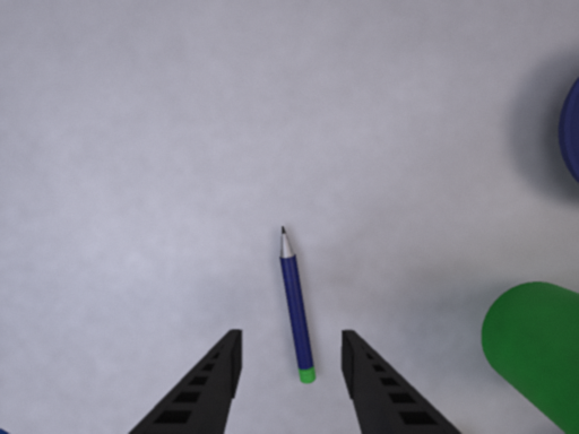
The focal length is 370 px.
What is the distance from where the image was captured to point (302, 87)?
0.707 ft

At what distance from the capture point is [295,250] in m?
0.22

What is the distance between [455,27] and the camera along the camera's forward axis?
0.701ft

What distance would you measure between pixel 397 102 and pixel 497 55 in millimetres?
64

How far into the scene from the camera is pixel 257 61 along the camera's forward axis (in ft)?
0.70

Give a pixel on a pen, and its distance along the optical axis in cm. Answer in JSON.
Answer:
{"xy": [296, 311], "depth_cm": 21.7}

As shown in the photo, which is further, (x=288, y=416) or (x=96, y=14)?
(x=288, y=416)

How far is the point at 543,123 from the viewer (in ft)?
0.72

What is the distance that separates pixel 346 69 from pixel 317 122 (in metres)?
0.04

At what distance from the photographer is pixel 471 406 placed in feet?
0.77

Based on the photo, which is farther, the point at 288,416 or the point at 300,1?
the point at 288,416

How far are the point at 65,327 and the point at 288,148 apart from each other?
0.574 ft

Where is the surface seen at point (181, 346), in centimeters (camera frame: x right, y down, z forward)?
(-6.7, 8.0, 22.8)

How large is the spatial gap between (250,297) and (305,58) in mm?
146

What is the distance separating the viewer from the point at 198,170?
8.61 inches

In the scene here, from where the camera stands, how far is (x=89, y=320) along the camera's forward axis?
0.23 metres

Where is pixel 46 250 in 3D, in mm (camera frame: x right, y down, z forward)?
(-146, 20, 222)
